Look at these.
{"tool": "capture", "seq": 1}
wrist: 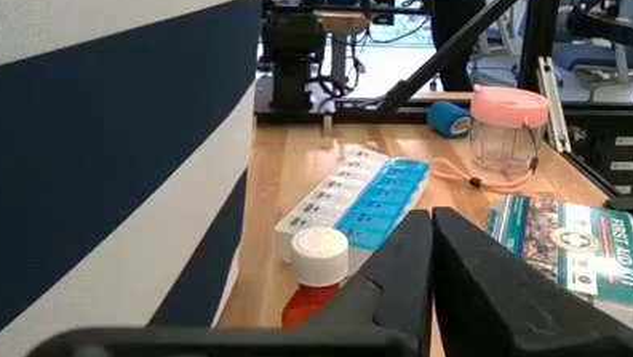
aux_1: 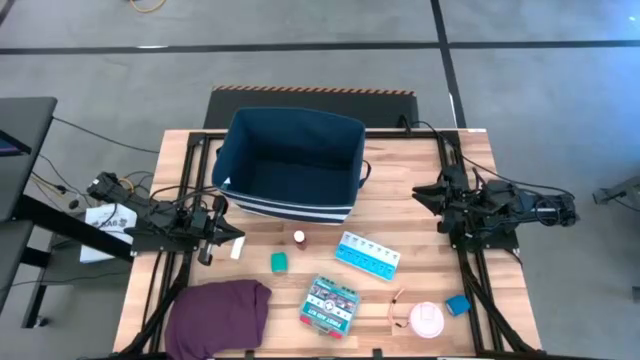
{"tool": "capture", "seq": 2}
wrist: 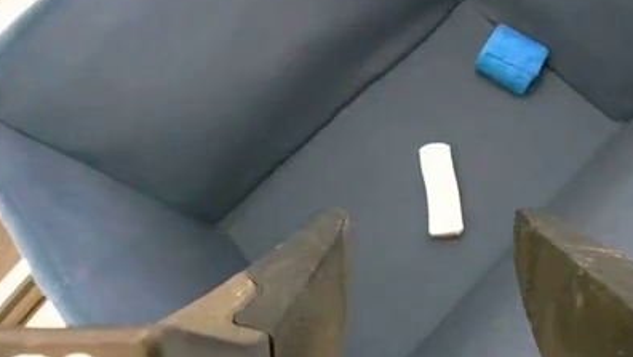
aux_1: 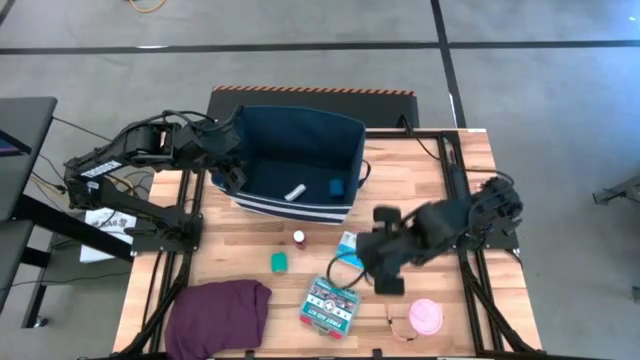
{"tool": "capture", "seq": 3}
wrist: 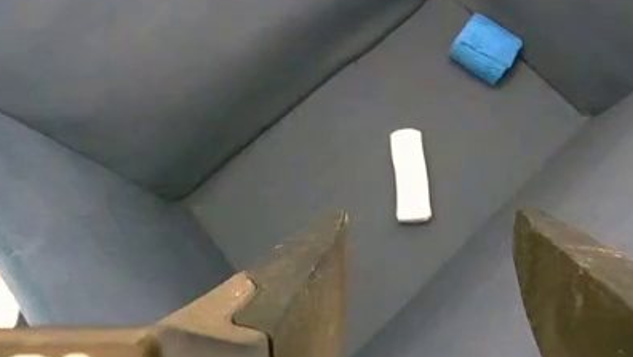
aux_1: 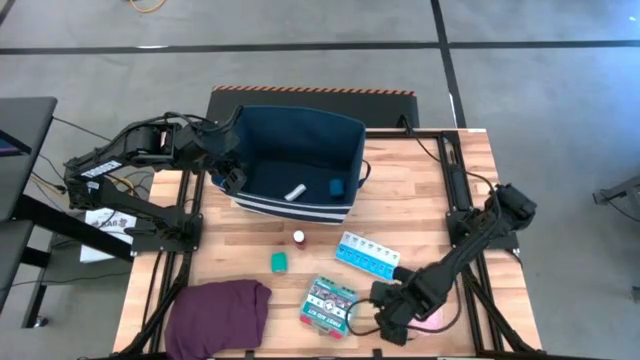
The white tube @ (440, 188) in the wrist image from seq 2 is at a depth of 43.6 cm.
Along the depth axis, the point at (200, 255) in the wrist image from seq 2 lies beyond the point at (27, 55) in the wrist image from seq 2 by 9.7 cm.
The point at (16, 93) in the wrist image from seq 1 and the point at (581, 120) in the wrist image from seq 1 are 82.7 cm apart.
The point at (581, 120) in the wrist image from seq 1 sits 78.4 cm from the camera.
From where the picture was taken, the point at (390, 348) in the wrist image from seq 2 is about 41.8 cm away.
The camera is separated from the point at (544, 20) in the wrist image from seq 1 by 70.4 cm.
